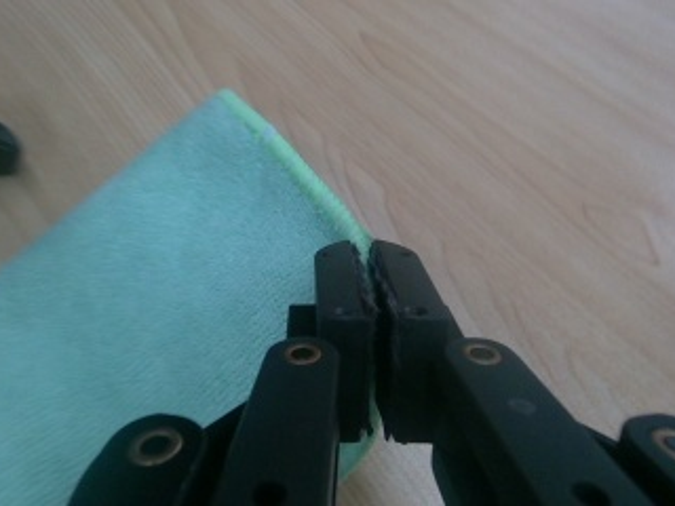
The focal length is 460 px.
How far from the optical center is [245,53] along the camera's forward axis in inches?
8.28

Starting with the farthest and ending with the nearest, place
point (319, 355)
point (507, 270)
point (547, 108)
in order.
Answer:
point (547, 108), point (507, 270), point (319, 355)

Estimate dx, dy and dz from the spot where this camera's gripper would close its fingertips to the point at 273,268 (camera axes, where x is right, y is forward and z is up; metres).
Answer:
(-0.026, 0.040, 0.001)

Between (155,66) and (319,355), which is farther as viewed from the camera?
(155,66)

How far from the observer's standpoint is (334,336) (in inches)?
3.01

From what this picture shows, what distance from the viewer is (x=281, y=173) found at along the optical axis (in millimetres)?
168

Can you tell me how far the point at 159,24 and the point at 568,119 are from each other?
193 mm

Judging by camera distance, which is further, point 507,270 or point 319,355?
point 507,270

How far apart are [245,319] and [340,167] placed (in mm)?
74

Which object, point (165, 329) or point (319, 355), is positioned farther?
point (165, 329)

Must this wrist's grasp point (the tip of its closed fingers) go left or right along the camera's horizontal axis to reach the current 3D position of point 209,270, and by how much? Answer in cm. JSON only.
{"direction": "left", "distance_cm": 4.9}

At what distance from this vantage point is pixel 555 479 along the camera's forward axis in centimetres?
4.8

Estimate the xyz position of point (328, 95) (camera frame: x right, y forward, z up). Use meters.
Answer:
(-0.004, 0.198, 0.068)

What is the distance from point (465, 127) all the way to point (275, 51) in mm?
93

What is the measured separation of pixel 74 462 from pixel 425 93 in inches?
7.18

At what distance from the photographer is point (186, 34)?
8.52 inches

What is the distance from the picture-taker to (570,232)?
0.555 feet

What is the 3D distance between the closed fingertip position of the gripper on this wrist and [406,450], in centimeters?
6.0

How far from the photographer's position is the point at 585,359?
0.489 feet

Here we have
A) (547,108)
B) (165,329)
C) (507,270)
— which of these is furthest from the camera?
(547,108)

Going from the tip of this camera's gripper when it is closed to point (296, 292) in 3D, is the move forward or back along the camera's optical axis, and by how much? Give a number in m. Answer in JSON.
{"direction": "forward", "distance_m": 0.034}

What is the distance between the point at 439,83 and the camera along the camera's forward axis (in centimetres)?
20.1

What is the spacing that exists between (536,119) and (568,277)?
71 millimetres

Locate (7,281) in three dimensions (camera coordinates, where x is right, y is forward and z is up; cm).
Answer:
(-11.8, 15.9, -1.0)

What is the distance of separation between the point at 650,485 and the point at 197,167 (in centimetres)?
16.3

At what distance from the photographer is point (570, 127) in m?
0.190

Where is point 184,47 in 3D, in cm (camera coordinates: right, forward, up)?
(-7.2, 21.3, 9.7)
